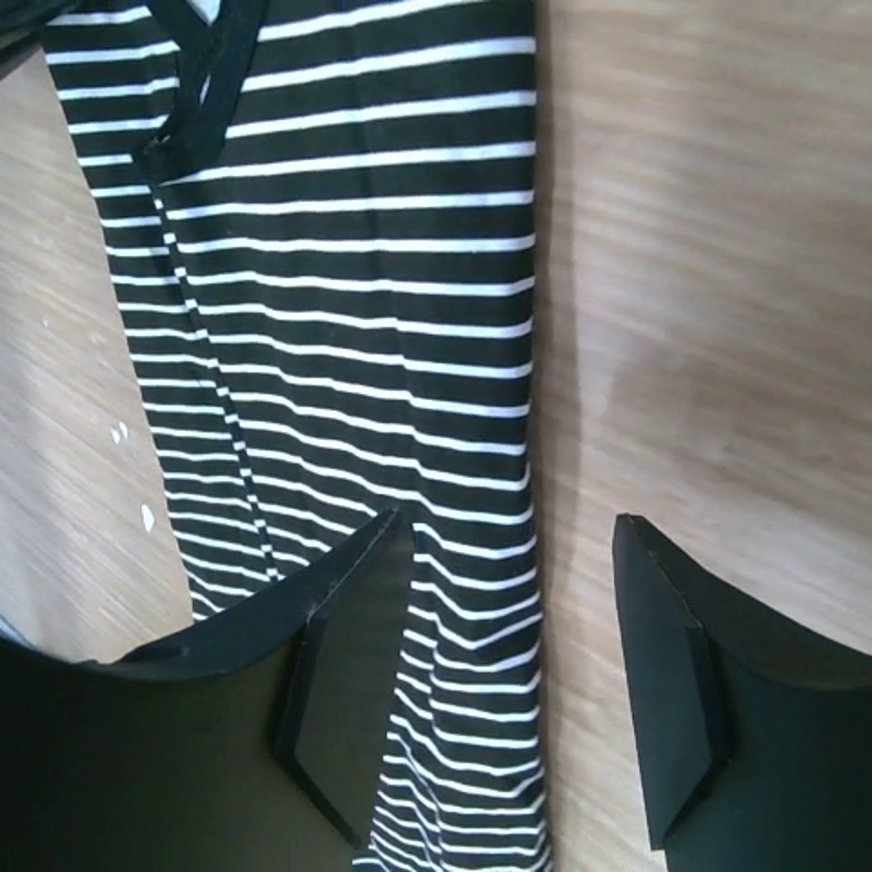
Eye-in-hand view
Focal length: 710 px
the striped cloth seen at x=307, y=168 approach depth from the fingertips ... 0.08 metres
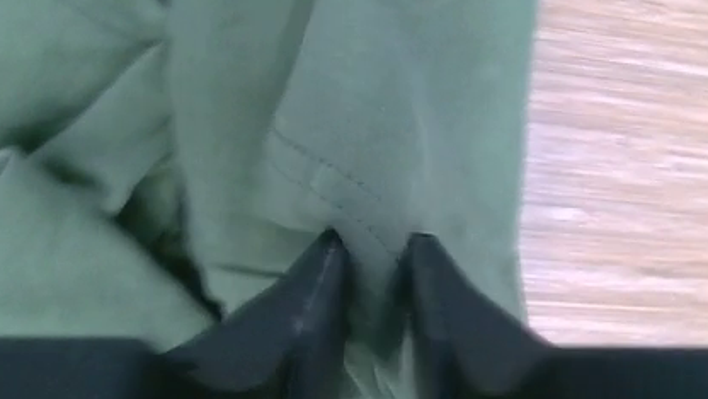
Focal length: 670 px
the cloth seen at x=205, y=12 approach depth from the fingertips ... 0.05 metres
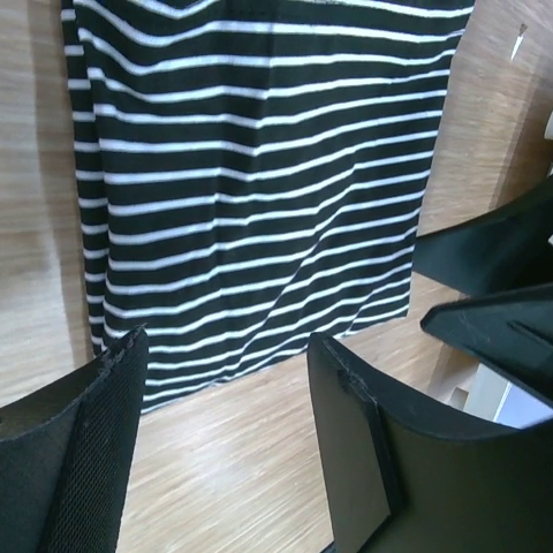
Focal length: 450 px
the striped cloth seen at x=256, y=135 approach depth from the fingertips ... 0.06 metres
